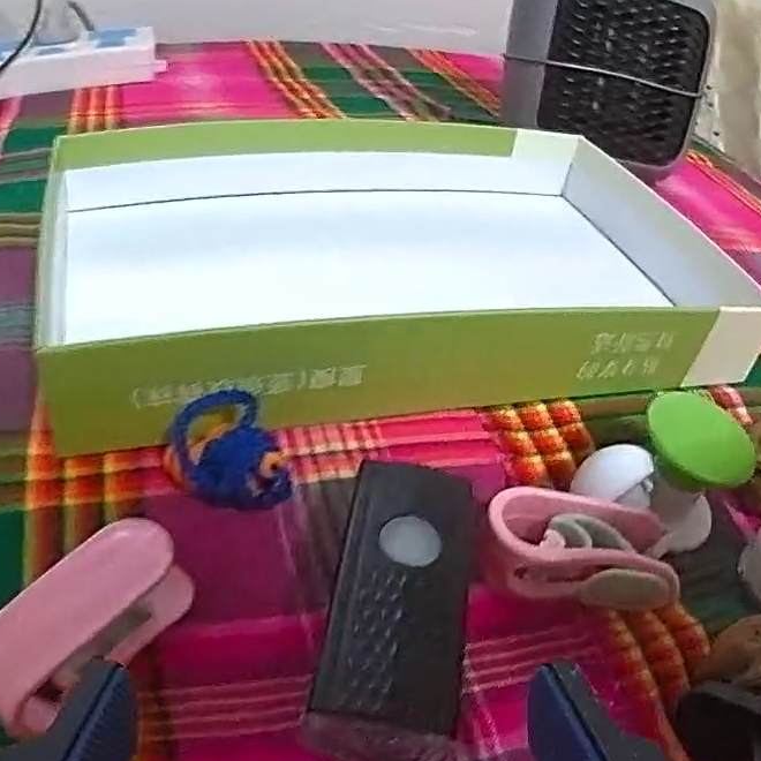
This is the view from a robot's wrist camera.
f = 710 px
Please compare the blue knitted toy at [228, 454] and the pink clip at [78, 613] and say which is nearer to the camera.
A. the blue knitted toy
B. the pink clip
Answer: B.
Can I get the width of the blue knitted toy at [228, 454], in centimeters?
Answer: 2.4 centimeters
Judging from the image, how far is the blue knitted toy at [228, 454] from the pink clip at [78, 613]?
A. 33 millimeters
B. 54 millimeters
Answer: B.
